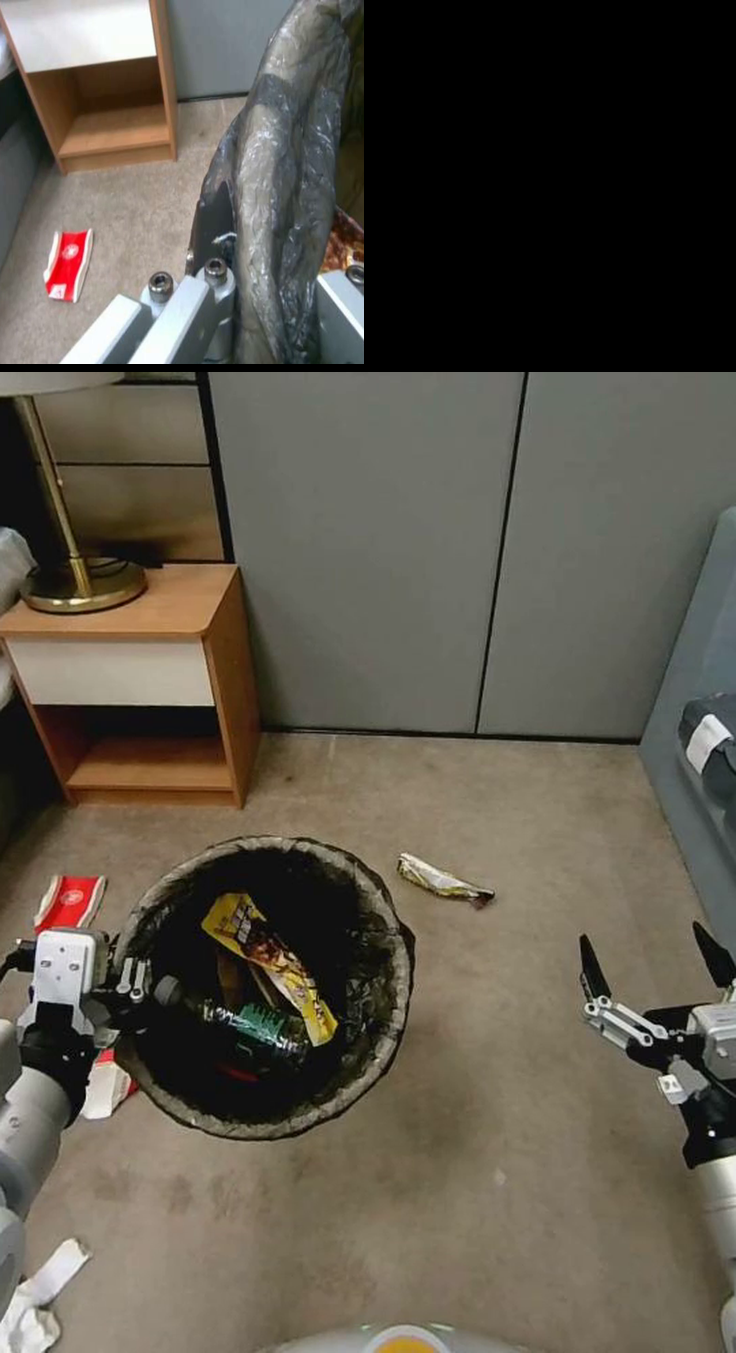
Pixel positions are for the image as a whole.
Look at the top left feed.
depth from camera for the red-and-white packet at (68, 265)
roughly 67.5 centimetres
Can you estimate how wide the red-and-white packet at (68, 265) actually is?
roughly 10.5 centimetres
